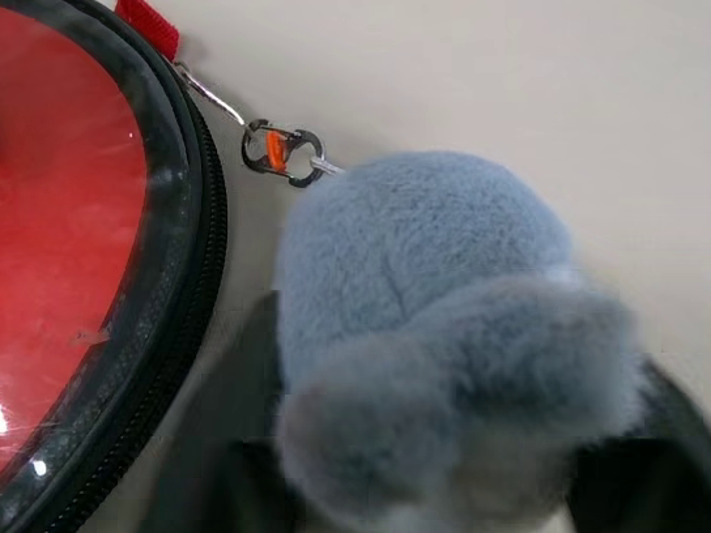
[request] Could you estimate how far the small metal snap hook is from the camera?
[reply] That's 16.3 centimetres.
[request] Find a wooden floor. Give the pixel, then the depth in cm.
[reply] I don't see a wooden floor.
